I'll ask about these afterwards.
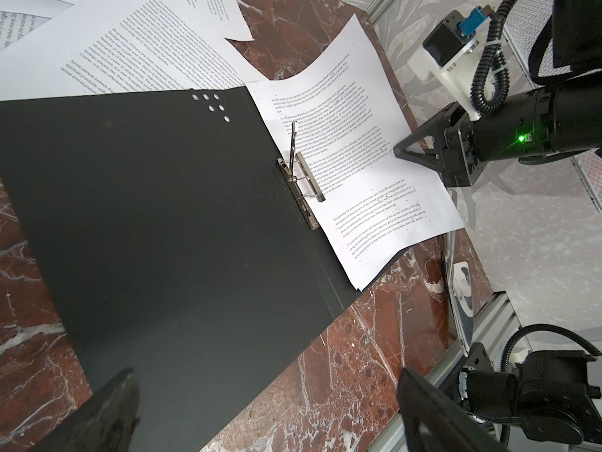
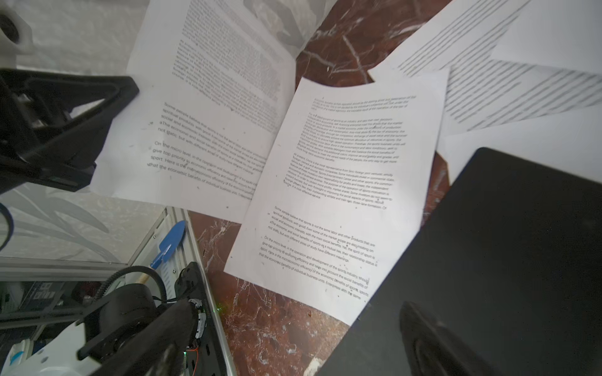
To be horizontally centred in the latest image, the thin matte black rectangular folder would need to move left.
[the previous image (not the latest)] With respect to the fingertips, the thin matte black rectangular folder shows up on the left side of the frame.
